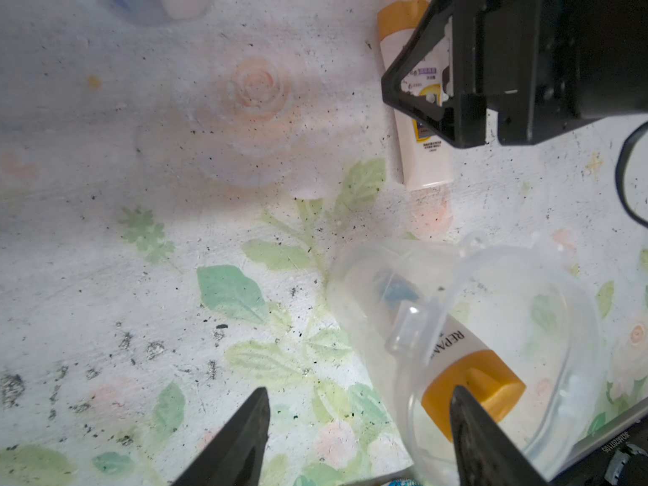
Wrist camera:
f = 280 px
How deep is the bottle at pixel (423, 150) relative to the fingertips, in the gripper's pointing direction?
0.149 metres from the fingertips.
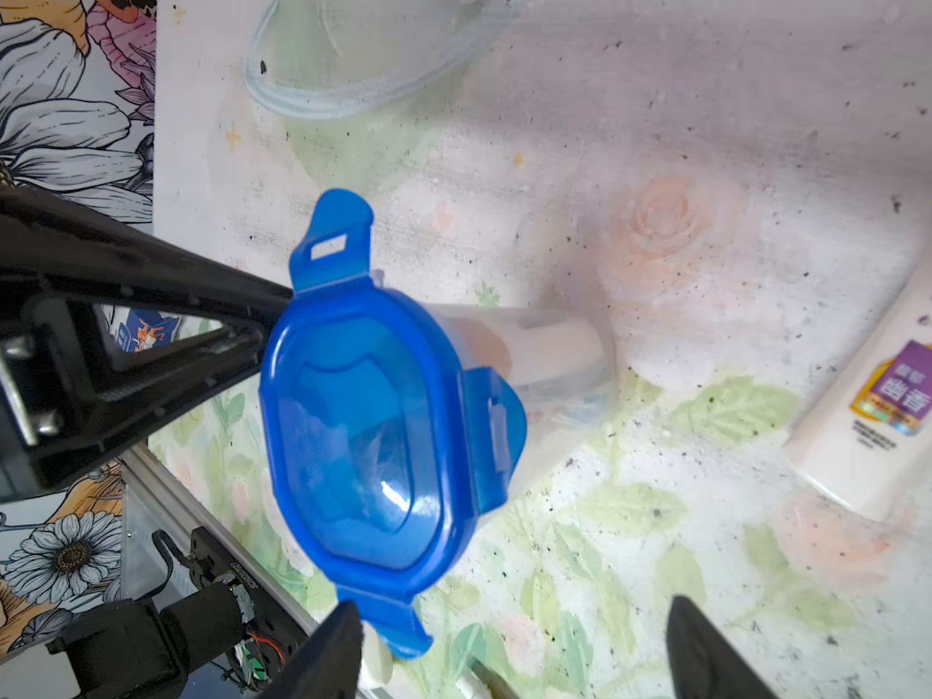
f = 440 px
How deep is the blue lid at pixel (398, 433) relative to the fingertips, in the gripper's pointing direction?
0.028 metres from the fingertips.
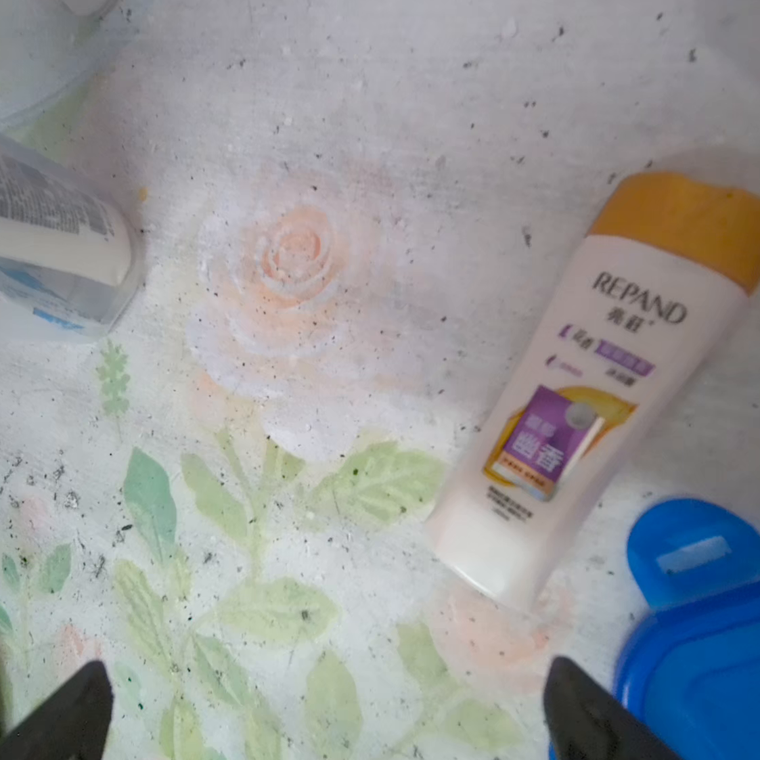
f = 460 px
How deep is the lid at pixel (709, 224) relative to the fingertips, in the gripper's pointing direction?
0.061 metres from the fingertips.
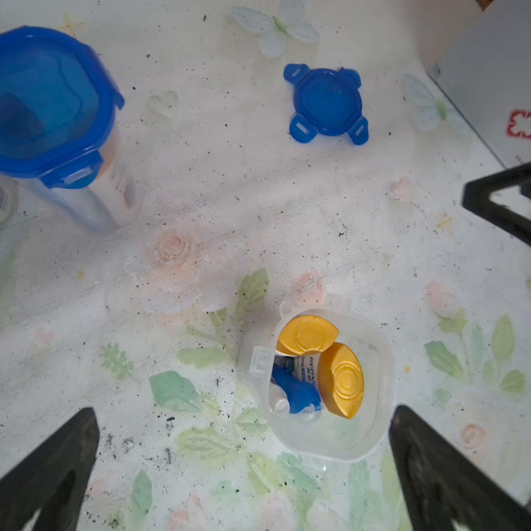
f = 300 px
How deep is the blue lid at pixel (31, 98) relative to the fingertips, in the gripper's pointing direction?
0.122 metres from the fingertips.
